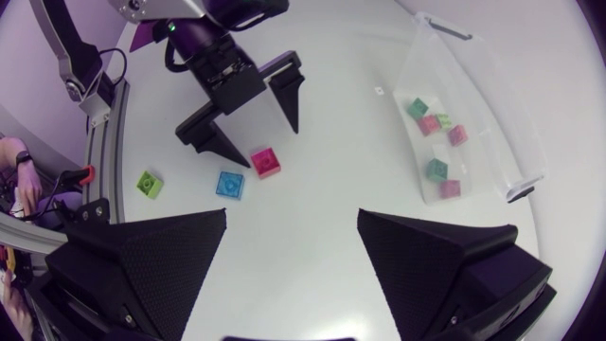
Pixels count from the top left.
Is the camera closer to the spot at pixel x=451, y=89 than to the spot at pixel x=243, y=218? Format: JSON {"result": true}
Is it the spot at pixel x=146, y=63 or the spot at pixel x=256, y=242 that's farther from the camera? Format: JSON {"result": "spot at pixel x=146, y=63"}
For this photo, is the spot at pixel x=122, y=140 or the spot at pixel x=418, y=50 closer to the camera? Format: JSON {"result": "spot at pixel x=418, y=50"}
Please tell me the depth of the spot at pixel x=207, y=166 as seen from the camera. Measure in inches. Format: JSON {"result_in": 12.0}
